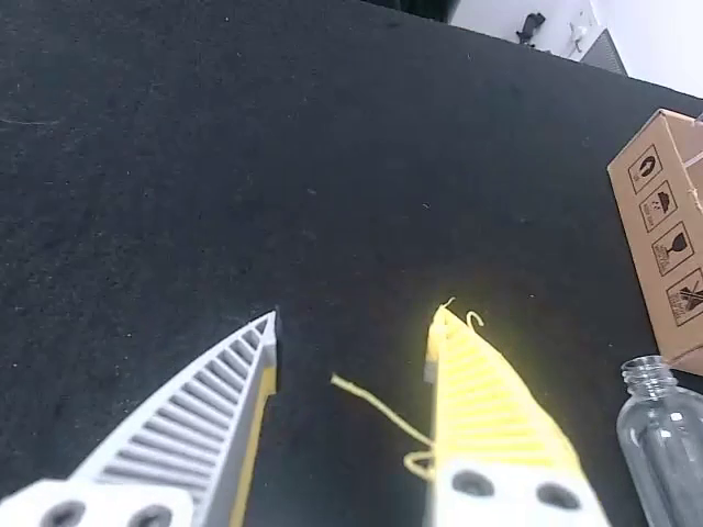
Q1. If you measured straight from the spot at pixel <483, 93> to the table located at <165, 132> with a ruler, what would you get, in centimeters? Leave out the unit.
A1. 22.0

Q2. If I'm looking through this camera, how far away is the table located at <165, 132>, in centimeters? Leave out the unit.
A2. 26.9

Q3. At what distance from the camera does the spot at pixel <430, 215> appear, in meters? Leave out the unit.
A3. 0.277

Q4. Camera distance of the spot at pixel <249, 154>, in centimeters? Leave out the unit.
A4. 27.4

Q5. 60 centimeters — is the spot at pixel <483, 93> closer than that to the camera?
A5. yes

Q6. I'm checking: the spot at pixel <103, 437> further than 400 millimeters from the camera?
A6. no

